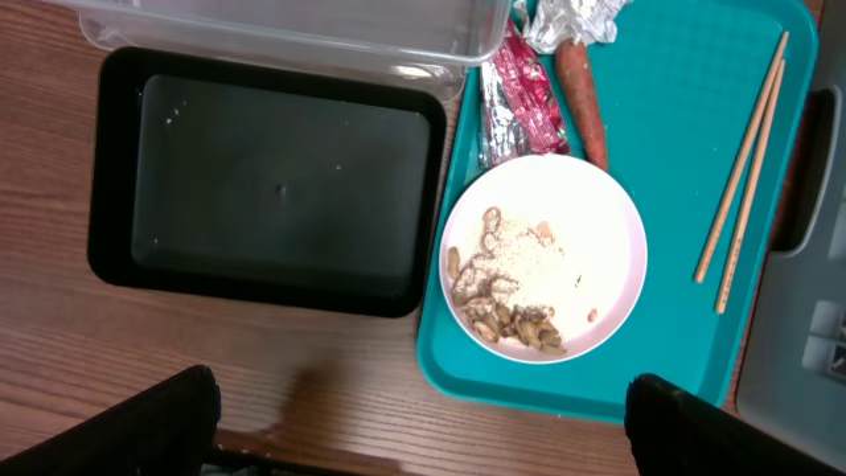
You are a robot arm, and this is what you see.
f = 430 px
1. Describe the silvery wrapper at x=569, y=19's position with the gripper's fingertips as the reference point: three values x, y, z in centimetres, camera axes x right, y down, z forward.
(11.9, -21.3, 25.2)
